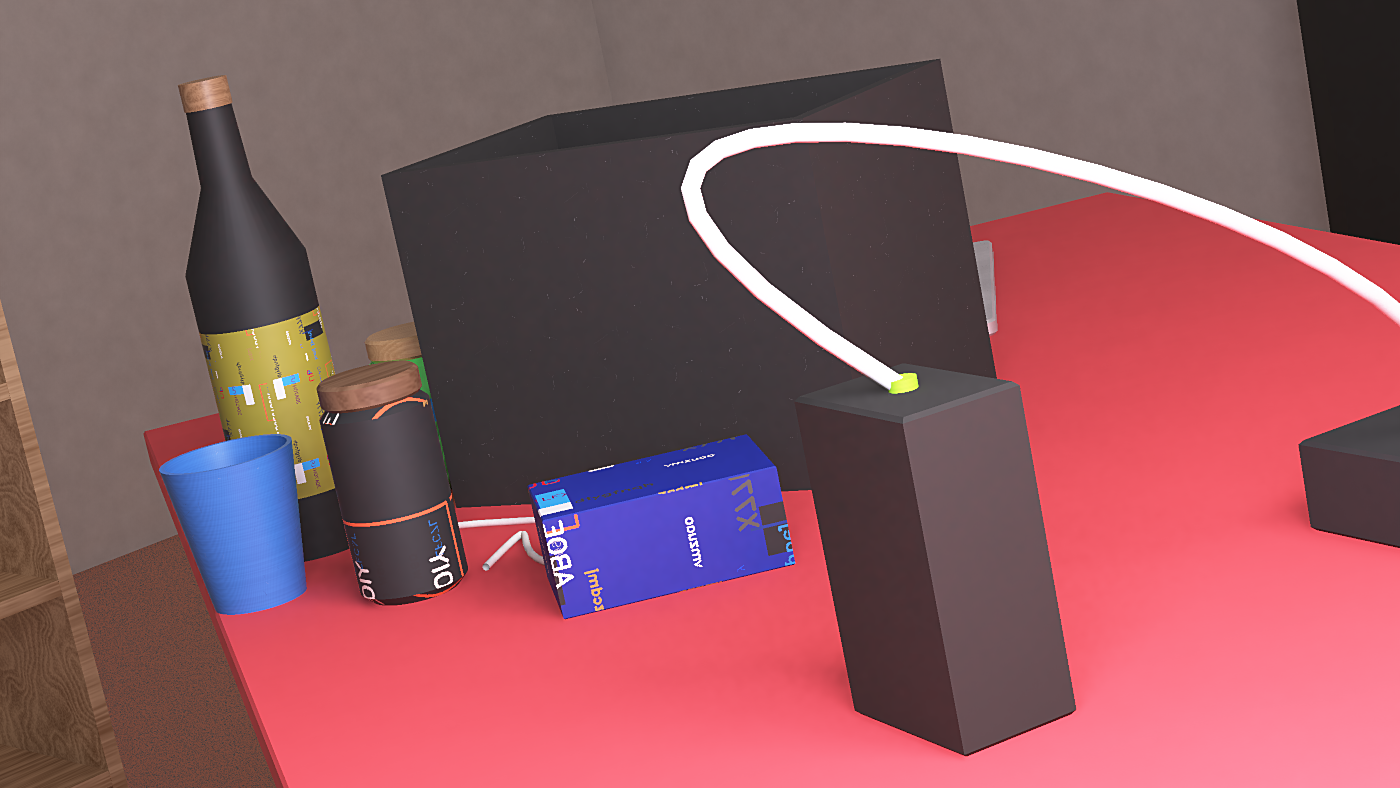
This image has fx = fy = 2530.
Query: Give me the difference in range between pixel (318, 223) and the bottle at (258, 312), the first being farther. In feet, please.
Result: about 13.4 ft
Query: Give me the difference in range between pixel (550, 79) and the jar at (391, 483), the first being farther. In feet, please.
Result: about 15.3 ft
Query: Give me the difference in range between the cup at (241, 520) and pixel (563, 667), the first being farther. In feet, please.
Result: about 0.7 ft
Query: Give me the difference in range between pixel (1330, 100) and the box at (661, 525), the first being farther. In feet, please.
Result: about 10.0 ft
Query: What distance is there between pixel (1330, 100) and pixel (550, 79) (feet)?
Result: about 7.4 ft
